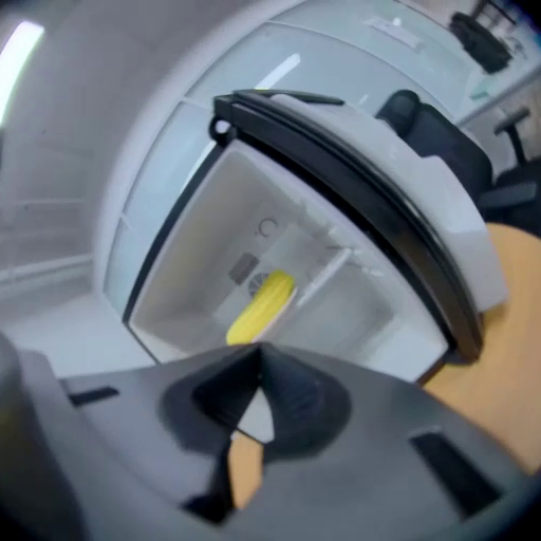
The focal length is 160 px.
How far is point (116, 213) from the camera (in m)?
1.07
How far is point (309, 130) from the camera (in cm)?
10.6
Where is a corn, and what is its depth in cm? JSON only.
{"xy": [261, 305], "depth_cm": 23.5}
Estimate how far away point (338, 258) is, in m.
0.20
